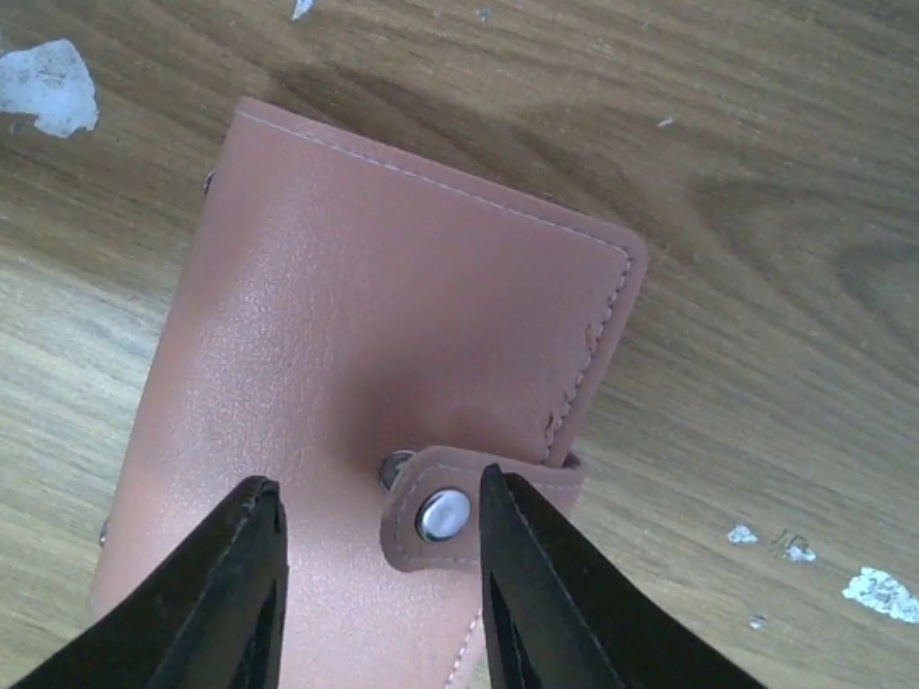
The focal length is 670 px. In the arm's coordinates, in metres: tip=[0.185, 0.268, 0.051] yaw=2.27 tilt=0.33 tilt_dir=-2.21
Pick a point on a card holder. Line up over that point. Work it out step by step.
Card holder: at (383, 307)
Where the gripper would land: (387, 490)
Gap right in the picture ≈ -0.001 m
Gap up in the picture ≈ 0.027 m
Picture right, in the arm's axes = (cos(yaw), sin(yaw)) = (cos(2.27), sin(2.27)) = (-0.644, 0.765)
Picture up, in the arm's axes = (-sin(yaw), cos(yaw)) = (-0.765, -0.644)
Move = gap right × picture right + gap up × picture up = -0.001 × (-0.644, 0.765) + 0.027 × (-0.765, -0.644) = (-0.020, -0.018) m
Goal = tip + move = (0.185, 0.268) + (-0.020, -0.018) = (0.165, 0.250) m
Distance to move = √((-0.020)² + (-0.018)²) = 0.027 m
Already lined up (within 0.02 m)? 0.027 ≥ 0.02, so no
